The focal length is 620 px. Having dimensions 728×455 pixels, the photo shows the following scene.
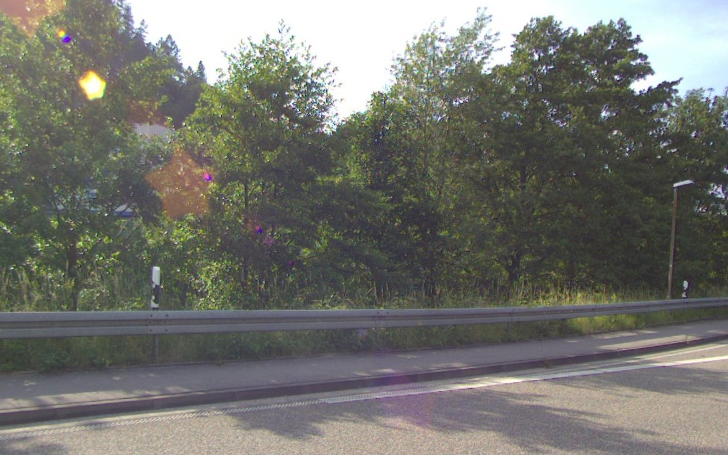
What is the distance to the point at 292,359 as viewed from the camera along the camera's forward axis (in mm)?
8988

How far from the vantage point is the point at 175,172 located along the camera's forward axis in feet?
42.4

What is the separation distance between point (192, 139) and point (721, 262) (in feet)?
114

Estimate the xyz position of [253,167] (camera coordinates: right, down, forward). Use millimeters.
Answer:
(-2438, -1268, 13477)

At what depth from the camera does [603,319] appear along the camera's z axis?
16811 millimetres

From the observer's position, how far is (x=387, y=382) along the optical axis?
8309 millimetres

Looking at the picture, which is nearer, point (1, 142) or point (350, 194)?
point (1, 142)

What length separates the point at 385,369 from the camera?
8.79 metres

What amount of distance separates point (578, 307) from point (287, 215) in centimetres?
768

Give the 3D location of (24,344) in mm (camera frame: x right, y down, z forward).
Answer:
(-4217, 1385, 7236)

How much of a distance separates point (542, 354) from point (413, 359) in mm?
2788

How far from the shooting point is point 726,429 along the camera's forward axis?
6494mm

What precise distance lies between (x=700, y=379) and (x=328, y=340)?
573 cm

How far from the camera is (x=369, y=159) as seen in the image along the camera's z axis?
23833mm

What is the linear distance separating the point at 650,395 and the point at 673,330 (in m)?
9.98

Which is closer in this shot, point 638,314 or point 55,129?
point 55,129

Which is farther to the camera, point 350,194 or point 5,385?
point 350,194

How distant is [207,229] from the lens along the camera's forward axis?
13132 millimetres

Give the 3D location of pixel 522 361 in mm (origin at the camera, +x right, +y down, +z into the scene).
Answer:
(2737, 2245, 10781)

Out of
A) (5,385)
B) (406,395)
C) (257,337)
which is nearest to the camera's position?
(5,385)

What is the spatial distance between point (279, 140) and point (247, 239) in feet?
8.54

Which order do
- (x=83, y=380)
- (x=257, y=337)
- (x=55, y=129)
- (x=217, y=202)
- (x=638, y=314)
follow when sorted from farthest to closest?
(x=638, y=314) → (x=217, y=202) → (x=55, y=129) → (x=257, y=337) → (x=83, y=380)

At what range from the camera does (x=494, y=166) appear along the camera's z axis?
2695cm
